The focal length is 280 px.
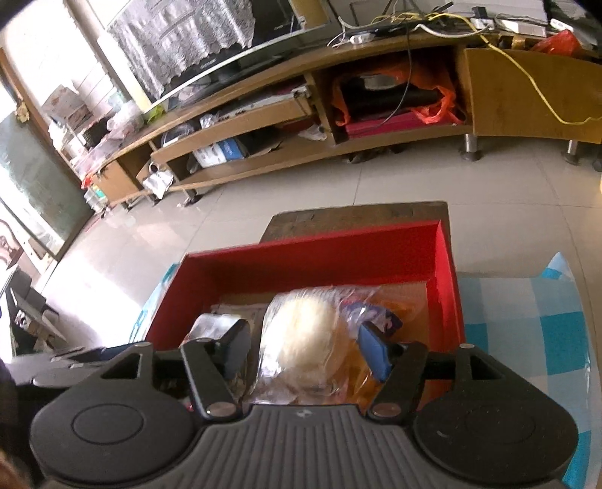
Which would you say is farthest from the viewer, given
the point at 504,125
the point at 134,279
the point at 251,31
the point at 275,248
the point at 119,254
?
the point at 119,254

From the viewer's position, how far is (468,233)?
22.29 inches

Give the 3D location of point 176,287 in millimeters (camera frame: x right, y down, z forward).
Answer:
(-142, 29, 292)

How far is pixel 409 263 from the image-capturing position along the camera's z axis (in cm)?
25.0

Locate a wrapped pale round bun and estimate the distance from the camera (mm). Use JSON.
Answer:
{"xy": [305, 339], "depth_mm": 161}

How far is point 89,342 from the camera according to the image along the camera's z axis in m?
0.896

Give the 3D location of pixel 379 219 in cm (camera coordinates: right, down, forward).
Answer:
(10.0, -5.5, 35.9)

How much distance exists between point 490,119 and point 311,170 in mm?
615

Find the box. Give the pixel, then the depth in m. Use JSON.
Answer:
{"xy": [301, 260], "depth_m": 0.273}

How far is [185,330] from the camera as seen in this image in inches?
11.46

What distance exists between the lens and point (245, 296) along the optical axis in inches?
12.79

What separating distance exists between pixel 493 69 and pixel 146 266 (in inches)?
51.50

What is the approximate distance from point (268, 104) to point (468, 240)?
607mm

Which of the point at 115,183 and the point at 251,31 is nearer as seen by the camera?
the point at 251,31

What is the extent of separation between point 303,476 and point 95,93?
1.956 m

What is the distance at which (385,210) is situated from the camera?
365mm

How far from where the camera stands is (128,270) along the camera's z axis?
1080mm

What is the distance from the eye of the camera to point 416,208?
0.345 meters

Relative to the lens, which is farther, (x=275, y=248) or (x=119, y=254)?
(x=119, y=254)
